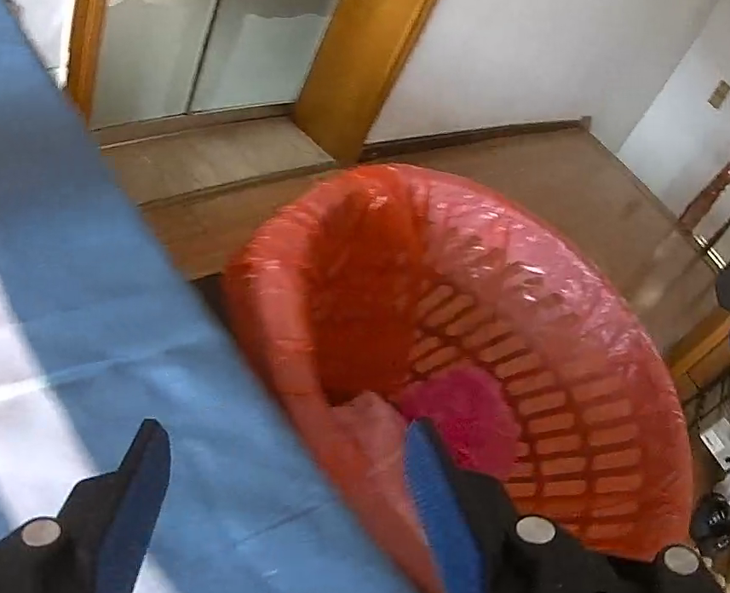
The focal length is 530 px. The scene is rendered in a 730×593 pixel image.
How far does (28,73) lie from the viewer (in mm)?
226

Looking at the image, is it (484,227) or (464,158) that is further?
(464,158)

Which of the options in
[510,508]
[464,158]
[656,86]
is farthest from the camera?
[656,86]

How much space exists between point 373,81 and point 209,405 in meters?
1.52

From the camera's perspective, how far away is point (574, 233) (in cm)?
223.8

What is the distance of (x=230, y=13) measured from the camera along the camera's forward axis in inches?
49.57

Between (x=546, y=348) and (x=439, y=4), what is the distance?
4.479 feet

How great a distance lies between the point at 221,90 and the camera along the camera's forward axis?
147.4 cm

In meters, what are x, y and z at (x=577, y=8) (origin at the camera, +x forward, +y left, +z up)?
(2.005, -1.023, 1.299)

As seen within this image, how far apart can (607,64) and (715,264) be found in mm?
1672

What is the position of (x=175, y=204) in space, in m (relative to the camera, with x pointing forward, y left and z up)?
(1.284, 0.486, 0.241)

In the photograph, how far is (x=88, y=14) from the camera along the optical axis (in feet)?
2.27

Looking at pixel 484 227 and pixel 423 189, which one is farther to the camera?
pixel 484 227

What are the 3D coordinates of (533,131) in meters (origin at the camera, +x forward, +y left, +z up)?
(2.900, -1.023, 0.967)

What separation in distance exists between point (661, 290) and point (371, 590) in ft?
8.95

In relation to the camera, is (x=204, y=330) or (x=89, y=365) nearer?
(x=89, y=365)

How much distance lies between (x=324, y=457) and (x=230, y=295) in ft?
0.28

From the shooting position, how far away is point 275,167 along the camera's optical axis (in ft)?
5.12

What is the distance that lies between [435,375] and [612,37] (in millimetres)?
2981

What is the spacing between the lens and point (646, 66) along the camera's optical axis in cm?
354.4

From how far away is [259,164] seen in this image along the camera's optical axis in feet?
5.05

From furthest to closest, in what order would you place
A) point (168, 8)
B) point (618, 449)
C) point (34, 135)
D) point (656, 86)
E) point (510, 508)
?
point (656, 86), point (168, 8), point (618, 449), point (34, 135), point (510, 508)

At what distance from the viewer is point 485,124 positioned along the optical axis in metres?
2.31
